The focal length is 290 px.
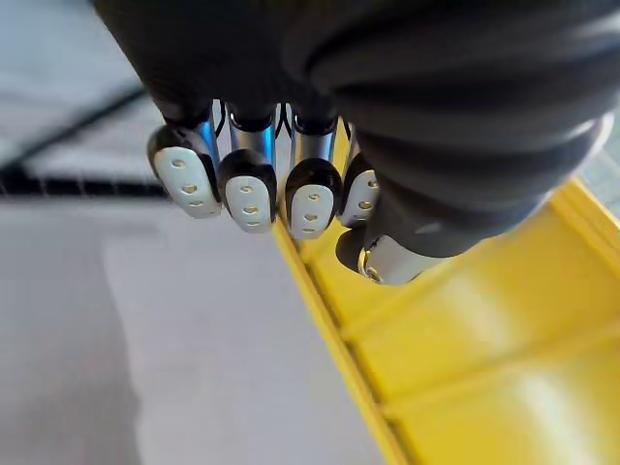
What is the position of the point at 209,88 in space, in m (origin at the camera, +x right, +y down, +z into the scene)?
(-0.027, -0.038, 0.072)

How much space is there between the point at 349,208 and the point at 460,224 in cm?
4.4

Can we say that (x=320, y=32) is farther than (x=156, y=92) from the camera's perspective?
No

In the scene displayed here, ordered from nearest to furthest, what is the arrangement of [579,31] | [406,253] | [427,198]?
[579,31], [427,198], [406,253]

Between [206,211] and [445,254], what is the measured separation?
0.293ft

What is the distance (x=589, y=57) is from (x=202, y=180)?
98 mm

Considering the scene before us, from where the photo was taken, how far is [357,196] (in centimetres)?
10.4

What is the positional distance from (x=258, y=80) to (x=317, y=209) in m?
0.049

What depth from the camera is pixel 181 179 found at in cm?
9.7

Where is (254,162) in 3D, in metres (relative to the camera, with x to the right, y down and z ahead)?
(-0.021, -0.027, 0.098)

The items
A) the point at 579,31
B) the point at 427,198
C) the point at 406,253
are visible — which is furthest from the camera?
the point at 406,253

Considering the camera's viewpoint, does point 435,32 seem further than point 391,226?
No

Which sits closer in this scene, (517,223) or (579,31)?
(579,31)

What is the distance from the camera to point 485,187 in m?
0.060

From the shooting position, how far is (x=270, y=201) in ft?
0.356

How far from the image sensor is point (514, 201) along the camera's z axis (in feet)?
0.205

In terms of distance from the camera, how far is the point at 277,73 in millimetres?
65

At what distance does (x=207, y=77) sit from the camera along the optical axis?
0.070 meters

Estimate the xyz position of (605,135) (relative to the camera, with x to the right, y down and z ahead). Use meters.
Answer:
(0.052, -0.019, 0.052)

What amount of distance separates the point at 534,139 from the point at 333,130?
0.084 meters

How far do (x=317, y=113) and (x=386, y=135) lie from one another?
4.6 centimetres

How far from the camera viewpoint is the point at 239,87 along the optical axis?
0.070m

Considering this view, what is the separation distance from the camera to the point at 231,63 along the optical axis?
0.211 ft
